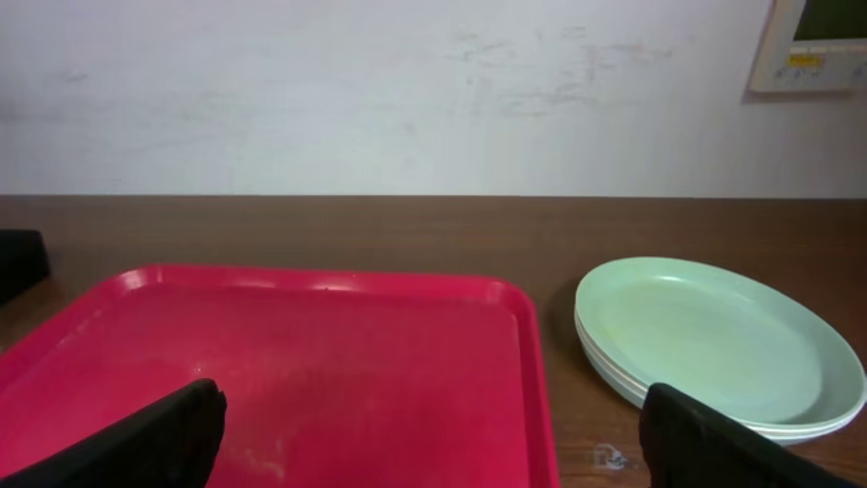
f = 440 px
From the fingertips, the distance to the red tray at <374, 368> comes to 254 mm.
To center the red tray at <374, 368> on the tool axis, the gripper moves 43 mm left and 157 mm down.
